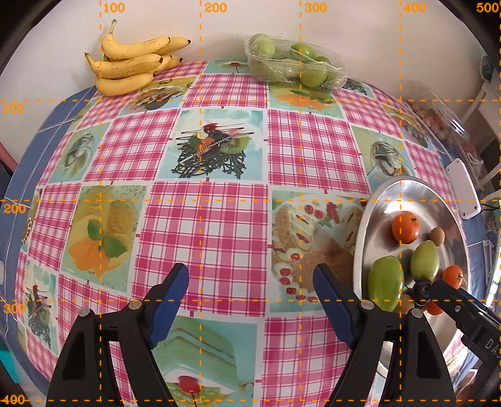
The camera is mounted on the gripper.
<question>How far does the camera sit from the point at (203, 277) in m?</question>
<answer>approx. 0.155 m</answer>
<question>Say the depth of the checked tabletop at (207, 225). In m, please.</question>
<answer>approx. 0.174 m</answer>
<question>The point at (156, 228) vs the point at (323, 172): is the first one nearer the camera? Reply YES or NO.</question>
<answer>YES</answer>
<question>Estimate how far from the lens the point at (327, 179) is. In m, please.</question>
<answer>approx. 0.199 m</answer>
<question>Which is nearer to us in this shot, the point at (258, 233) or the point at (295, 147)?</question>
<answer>the point at (258, 233)</answer>
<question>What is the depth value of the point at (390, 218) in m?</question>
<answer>approx. 0.180 m</answer>
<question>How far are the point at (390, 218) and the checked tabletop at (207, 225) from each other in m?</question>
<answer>approx. 0.202 m</answer>
